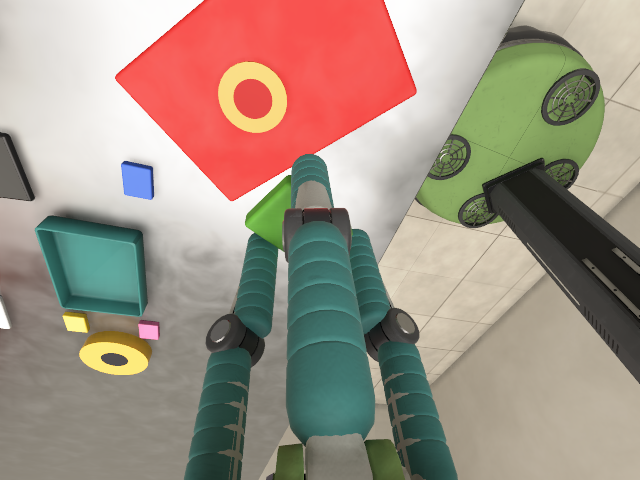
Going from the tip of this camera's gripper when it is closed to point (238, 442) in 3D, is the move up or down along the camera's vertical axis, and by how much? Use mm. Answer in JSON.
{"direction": "down", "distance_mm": 55}

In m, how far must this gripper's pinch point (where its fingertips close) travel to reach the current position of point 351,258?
0.019

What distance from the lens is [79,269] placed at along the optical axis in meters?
0.411

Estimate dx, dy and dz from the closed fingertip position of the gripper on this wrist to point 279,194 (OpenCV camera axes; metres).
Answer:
(-0.011, -0.016, -0.010)

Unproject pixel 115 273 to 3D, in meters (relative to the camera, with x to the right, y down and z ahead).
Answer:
(-0.267, 0.044, 0.419)

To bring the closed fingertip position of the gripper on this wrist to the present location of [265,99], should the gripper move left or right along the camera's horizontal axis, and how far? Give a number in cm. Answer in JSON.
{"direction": "left", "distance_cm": 4.4}

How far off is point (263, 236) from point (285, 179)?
2.7 cm

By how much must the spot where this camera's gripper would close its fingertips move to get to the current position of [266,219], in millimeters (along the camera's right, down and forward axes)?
(-17, -7, -3)

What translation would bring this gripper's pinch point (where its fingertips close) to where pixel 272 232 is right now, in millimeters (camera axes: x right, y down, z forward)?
(-16, -2, 2)

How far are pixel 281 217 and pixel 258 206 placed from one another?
0.034ft

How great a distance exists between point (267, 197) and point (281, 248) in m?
0.024

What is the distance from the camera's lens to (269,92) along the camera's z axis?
282mm

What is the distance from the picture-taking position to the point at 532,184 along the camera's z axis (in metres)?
0.888

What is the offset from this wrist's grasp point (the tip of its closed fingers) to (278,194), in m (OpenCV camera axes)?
(-0.012, -0.016, -0.009)

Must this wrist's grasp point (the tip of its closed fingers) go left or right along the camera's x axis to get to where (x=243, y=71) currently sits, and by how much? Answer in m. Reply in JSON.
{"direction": "left", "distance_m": 0.060}

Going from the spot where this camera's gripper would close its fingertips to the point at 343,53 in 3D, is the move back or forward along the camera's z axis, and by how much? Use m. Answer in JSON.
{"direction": "forward", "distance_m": 0.136}

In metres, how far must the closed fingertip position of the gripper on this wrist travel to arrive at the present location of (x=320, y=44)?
0.206

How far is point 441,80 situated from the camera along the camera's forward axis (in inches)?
11.54

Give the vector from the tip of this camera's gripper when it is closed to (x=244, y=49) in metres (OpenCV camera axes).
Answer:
(-0.058, -0.154, 0.130)

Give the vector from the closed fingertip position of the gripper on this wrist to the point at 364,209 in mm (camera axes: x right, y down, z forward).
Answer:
(57, -35, 250)
